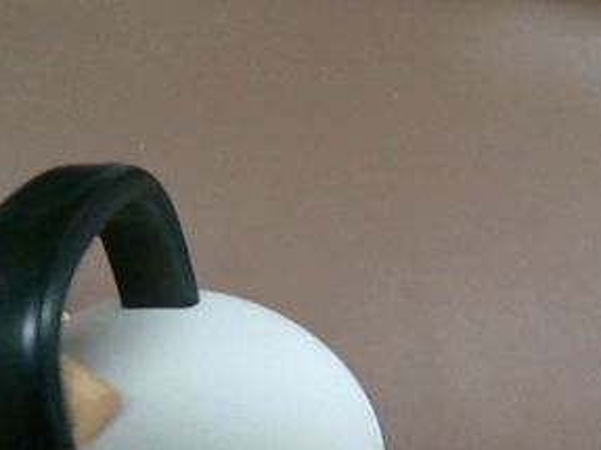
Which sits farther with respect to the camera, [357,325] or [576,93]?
[576,93]

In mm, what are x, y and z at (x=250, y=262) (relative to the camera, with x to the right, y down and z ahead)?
(-29, 23, 496)

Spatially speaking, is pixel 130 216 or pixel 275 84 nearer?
pixel 130 216

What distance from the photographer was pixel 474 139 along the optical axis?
0.579 metres

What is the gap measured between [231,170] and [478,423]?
0.225 metres

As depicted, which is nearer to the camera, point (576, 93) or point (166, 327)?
point (166, 327)

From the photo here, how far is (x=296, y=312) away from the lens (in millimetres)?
495

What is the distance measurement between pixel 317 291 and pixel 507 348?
14.0 cm

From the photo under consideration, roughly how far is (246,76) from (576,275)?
0.886 feet

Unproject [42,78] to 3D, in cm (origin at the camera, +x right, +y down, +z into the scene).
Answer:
(-14.4, -8.1, 49.1)

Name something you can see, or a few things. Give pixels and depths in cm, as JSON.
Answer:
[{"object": "black handle", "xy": [45, 325], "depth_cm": 10.1}]

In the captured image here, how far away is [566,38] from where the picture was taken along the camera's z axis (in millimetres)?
637

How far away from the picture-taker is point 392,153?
55.3 cm

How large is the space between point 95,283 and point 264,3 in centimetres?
22.5

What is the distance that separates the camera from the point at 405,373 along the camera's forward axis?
506 millimetres

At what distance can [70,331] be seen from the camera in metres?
0.153

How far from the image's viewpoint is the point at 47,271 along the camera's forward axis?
4.10 inches

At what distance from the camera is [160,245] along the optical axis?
0.148 metres
